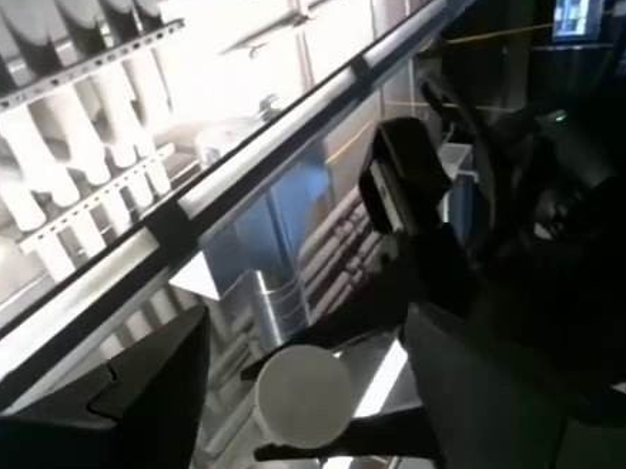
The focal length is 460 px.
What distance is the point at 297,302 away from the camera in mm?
2427

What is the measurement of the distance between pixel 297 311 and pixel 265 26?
1550mm

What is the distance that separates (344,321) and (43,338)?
3.144ft

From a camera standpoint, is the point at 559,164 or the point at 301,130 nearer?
the point at 559,164

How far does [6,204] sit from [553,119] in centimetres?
157.1

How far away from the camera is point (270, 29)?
2.538 metres

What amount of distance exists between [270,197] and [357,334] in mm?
1796

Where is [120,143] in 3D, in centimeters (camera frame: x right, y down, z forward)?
(-65.5, -31.0, 151.4)

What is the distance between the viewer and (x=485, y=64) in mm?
4228

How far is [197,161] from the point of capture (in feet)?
6.661

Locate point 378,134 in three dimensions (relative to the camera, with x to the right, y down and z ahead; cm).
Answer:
(2.6, -4.1, 19.4)

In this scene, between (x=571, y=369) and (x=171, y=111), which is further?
(x=171, y=111)

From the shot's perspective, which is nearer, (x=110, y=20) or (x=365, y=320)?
(x=365, y=320)

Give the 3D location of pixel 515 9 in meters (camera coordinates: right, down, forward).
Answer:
(1.643, -1.844, 3.988)

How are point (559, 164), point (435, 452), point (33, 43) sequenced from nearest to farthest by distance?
point (435, 452), point (559, 164), point (33, 43)

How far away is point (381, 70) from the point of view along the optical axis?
90.02 inches

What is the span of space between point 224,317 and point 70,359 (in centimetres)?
169.0

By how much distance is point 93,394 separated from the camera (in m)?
0.060

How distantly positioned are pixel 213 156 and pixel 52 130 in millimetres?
645

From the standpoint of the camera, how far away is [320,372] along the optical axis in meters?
0.123

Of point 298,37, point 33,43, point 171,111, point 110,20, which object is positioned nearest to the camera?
point 33,43

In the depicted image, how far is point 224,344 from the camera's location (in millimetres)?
2679

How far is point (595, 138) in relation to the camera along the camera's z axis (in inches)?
8.66
